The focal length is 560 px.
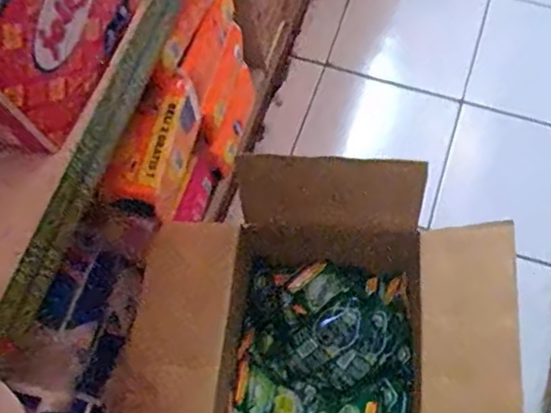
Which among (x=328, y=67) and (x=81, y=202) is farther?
(x=328, y=67)

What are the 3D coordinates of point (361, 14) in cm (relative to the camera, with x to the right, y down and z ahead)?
(21.2, -45.9, 139.1)

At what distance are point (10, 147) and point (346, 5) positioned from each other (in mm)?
969

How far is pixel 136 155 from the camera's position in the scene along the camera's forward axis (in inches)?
29.78

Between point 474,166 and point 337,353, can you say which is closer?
point 337,353

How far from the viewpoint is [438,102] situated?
3.961ft

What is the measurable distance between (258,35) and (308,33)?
22.2cm

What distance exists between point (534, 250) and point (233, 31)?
67.7 centimetres

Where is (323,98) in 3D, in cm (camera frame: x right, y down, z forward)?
(10.9, -23.2, 124.9)

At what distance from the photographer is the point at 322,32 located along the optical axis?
1.310m

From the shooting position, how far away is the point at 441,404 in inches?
26.33

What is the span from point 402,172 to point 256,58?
52.9 cm

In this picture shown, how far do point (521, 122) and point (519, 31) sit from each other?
492mm

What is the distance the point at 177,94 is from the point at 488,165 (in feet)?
2.149

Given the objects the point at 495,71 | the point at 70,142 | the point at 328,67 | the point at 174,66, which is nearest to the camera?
the point at 70,142

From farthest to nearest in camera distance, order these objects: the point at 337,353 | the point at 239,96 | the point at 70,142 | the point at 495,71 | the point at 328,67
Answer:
1. the point at 495,71
2. the point at 328,67
3. the point at 239,96
4. the point at 337,353
5. the point at 70,142

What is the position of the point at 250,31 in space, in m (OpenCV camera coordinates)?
(-0.039, -0.315, 1.075)

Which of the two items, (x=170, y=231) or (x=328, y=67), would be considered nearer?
(x=170, y=231)

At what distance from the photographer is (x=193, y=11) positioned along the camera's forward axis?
797 millimetres

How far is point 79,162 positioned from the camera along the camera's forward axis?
1.983ft

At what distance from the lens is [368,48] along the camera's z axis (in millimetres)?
1476

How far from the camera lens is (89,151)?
0.617 m

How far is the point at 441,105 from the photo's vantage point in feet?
3.930
